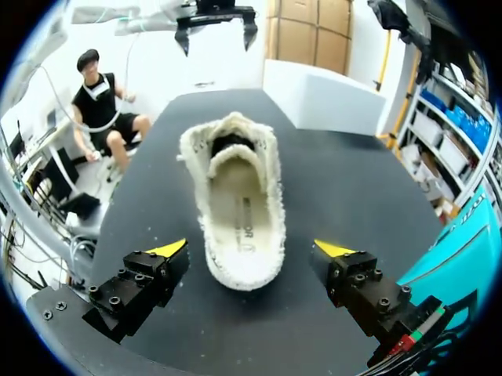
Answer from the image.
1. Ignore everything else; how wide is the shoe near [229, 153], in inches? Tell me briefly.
Looks like 3 inches.
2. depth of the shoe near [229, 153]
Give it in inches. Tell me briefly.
Its depth is about 6 inches.
